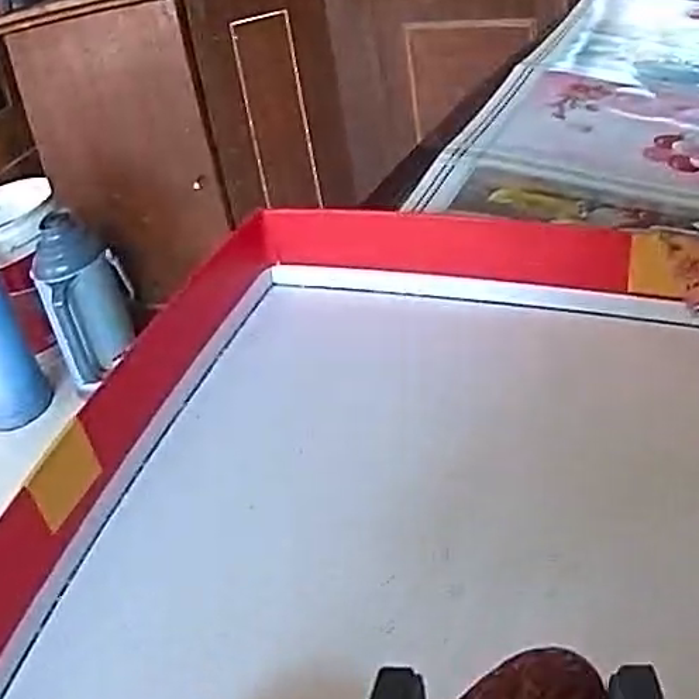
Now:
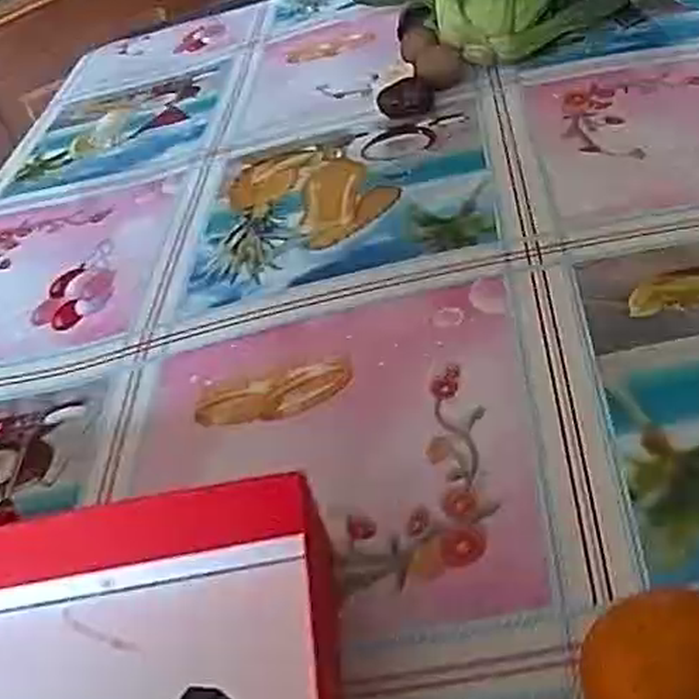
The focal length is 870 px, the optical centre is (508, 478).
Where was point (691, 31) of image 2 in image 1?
out of view
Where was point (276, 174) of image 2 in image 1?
out of view
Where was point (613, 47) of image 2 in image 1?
out of view
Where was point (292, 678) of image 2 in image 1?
out of view
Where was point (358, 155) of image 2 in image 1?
out of view
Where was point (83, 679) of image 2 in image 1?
out of view
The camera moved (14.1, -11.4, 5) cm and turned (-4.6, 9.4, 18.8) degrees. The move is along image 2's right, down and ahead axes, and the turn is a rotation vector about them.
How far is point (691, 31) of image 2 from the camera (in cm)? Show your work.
In image 1: out of view, so can't triangulate
Estimated depth: about 38.1 cm
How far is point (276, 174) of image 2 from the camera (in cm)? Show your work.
In image 1: out of view, so can't triangulate
Estimated depth: about 35.2 cm
